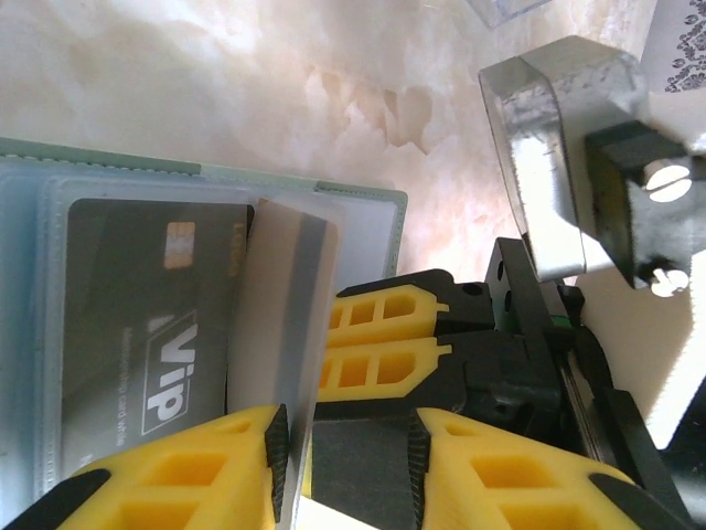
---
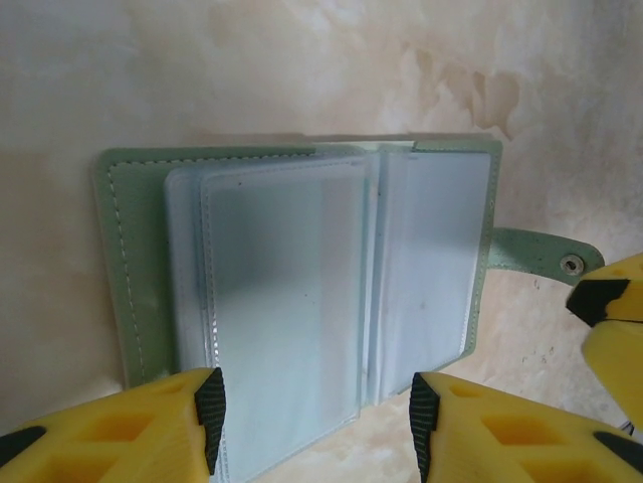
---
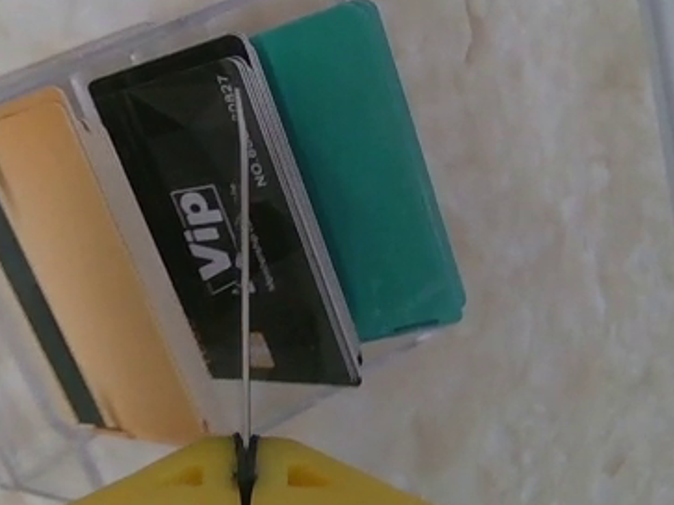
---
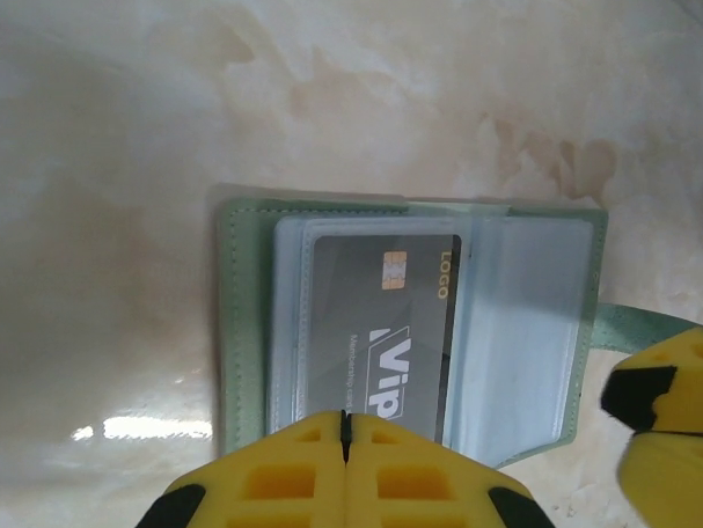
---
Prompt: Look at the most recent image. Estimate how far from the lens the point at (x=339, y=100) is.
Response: 125 mm.

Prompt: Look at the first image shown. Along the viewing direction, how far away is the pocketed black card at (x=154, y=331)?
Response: 108 mm.

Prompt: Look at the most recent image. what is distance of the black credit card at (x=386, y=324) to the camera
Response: 135 mm.

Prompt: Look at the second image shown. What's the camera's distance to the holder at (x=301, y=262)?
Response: 115 mm.

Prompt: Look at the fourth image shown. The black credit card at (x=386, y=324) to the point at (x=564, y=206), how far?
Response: 97 mm.

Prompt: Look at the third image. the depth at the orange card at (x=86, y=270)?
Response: 166 mm.

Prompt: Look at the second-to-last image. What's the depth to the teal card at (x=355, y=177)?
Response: 183 mm.

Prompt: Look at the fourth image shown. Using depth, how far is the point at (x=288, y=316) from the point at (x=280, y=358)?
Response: 11 mm.

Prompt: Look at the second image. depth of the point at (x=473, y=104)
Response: 162 mm.

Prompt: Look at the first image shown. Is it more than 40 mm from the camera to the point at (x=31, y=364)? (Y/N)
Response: Y.

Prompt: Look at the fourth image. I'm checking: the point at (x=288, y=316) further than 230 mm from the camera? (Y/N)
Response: N.

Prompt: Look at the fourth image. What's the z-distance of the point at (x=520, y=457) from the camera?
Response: 191 mm.

